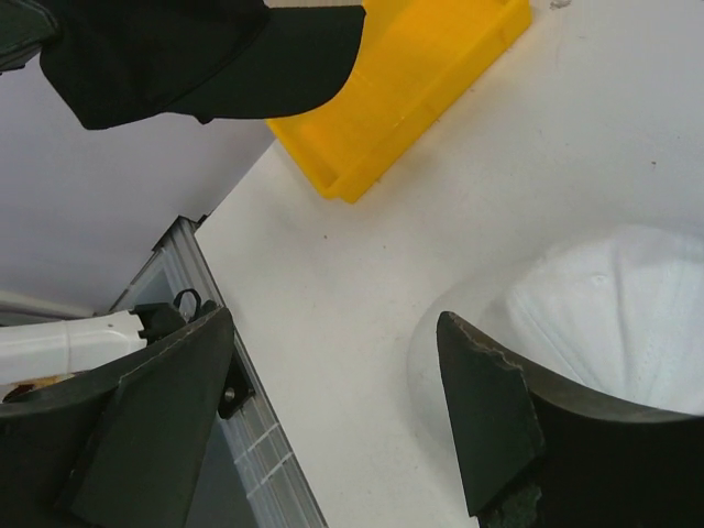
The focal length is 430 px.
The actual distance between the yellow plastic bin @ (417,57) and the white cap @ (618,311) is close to 576 millimetres.
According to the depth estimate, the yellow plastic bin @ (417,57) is 654 millimetres from the camera.
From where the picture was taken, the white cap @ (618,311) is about 193 millimetres away.
